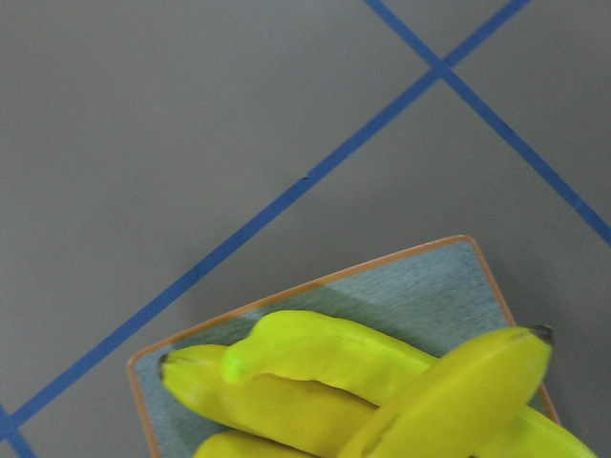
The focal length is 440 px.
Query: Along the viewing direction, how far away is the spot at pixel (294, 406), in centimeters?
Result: 22.5 centimeters
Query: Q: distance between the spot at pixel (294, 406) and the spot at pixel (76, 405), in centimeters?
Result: 17.3 centimeters
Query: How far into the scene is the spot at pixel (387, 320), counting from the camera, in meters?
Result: 0.262 meters
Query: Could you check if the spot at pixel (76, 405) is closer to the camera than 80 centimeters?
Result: Yep
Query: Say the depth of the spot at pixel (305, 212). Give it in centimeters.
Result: 32.2 centimeters
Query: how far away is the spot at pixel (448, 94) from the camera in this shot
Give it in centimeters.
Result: 33.5 centimeters
